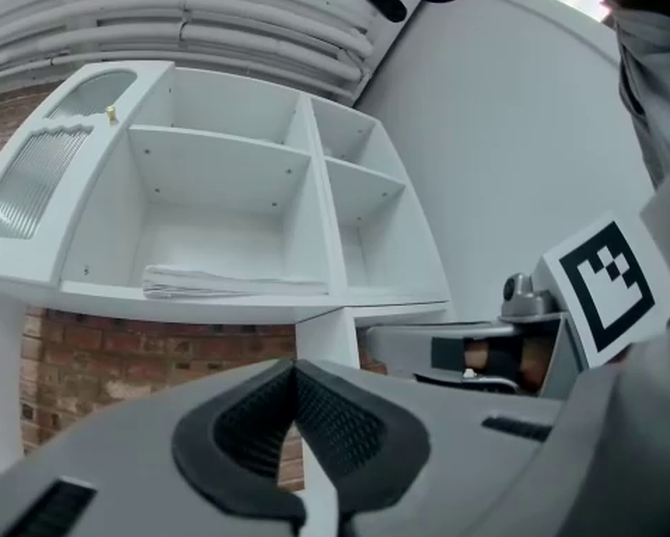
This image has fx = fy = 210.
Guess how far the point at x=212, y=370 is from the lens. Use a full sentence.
Relative to the camera, the point at x=212, y=370 sits at a depth of 43.5cm.
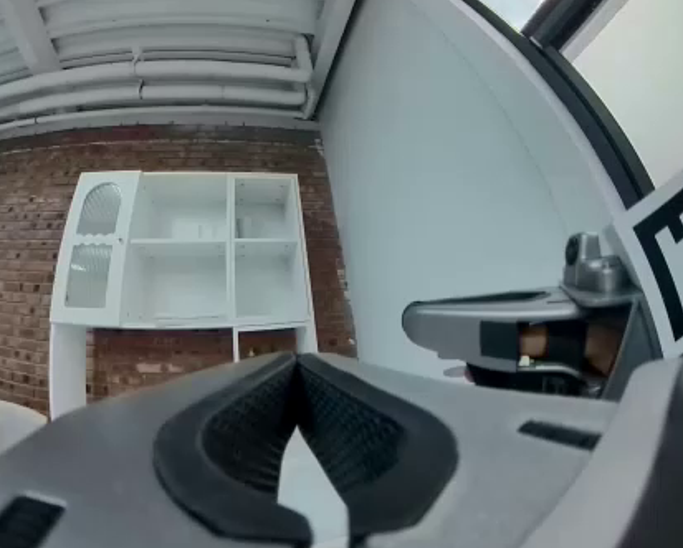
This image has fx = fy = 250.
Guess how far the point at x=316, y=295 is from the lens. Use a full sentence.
Relative to the camera, the point at x=316, y=295 sits at a depth of 131.6cm.
